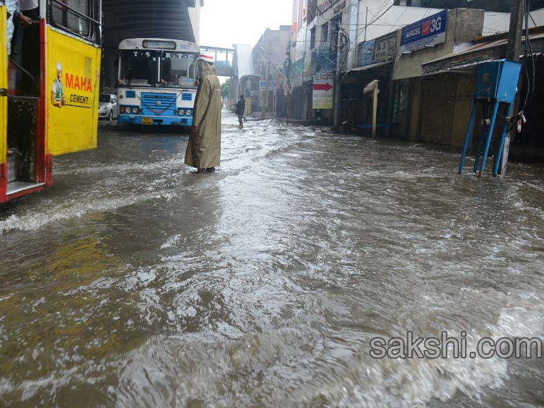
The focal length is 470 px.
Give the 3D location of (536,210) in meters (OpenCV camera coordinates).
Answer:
(3.16, 0.08, 5.66)

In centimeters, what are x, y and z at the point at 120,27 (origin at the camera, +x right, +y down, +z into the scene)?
(-822, -954, 2565)

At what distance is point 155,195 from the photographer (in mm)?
5910

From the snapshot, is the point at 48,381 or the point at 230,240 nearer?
the point at 48,381

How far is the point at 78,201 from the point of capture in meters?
5.38

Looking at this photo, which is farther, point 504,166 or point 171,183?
point 504,166

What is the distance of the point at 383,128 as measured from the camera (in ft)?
71.4

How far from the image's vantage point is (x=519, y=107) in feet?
41.2

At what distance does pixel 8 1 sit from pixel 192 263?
3100 millimetres

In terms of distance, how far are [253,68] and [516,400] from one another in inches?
2565

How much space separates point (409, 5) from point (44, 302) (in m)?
25.8

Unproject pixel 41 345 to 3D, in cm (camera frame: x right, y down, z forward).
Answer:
(-106, 65, 218)

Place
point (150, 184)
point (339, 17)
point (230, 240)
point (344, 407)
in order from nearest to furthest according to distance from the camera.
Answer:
point (344, 407)
point (230, 240)
point (150, 184)
point (339, 17)

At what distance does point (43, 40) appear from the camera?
4.75 m

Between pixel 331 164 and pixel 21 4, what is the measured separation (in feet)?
21.9

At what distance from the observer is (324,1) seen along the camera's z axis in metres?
32.8

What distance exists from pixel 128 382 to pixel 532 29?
43.4ft

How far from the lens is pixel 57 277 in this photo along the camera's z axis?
3.03m

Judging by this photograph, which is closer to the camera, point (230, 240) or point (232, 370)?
point (232, 370)

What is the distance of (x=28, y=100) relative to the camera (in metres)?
4.83

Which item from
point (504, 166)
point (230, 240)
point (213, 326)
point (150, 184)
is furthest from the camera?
point (504, 166)

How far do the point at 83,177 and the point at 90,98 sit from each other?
151 centimetres

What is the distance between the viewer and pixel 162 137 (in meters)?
15.9
